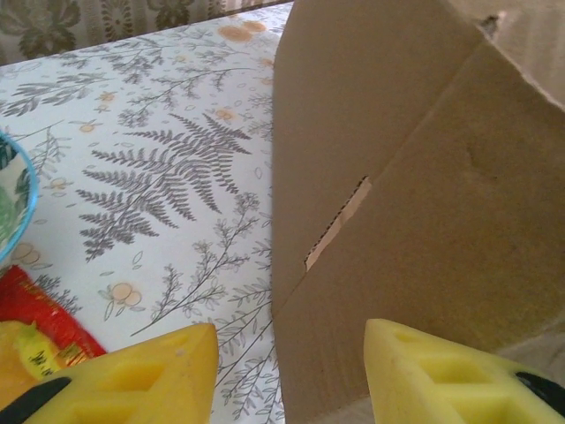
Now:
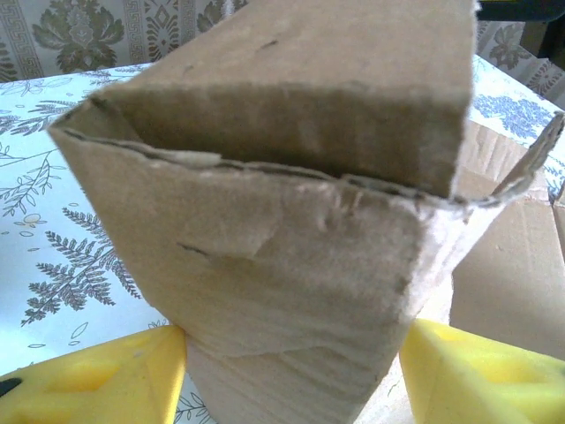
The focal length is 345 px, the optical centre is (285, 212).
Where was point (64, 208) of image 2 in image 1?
[83, 171]
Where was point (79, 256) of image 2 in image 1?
[114, 205]
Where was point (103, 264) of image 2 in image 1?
[137, 208]
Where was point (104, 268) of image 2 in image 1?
[139, 211]
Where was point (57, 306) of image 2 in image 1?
[111, 244]
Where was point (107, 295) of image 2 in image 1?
[150, 229]
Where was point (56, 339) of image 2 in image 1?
[120, 266]
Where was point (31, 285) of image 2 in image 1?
[81, 232]
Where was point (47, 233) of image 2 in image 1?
[77, 191]
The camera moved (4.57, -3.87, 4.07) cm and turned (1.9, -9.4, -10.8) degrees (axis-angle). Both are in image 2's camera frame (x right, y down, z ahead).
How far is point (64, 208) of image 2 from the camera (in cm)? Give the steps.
In image 1: (83, 171)
Lens distortion: small
Without the rotation = (83, 171) rotated by (-1.9, 9.4, 10.8) degrees = (162, 156)
Shift in x = 162 - 64 = 98 px
Pixels from centre = 162 - 285 = -123 px
Depth = (focal length * move right - pixels from centre * move ahead) / shift = (345 * 4.57 - (-123) * 4.07) / 98 = (1576.65 - (-500.61)) / 98 = 2077.26 / 98 = 21.2 cm
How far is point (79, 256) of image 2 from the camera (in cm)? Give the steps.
In image 1: (114, 205)
Lens distortion: small
Without the rotation = (114, 205) rotated by (-1.9, 9.4, 10.8) degrees = (183, 192)
Shift in x = 183 - 79 = 104 px
Pixels from centre = 183 - 285 = -102 px
Depth = (focal length * move right - pixels from centre * move ahead) / shift = (345 * 4.57 - (-102) * 4.07) / 104 = (1576.65 - (-415.14)) / 104 = 1991.79 / 104 = 19.2 cm
